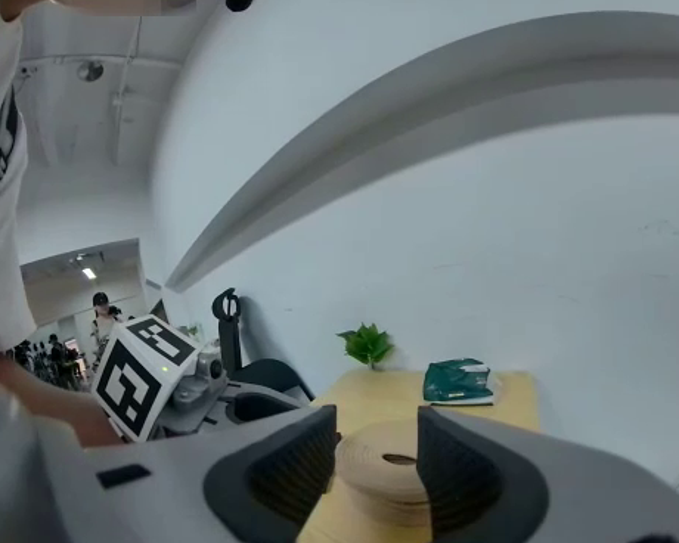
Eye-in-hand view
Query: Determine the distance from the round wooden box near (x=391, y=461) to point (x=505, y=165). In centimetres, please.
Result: 63.7 cm.
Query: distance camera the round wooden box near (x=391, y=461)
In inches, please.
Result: 10.5 in.
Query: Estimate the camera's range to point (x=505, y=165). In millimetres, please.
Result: 406 mm.
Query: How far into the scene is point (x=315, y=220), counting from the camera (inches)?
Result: 31.9 in.
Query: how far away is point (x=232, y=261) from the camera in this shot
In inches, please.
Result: 51.9 in.
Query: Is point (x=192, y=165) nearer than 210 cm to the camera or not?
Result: Yes.
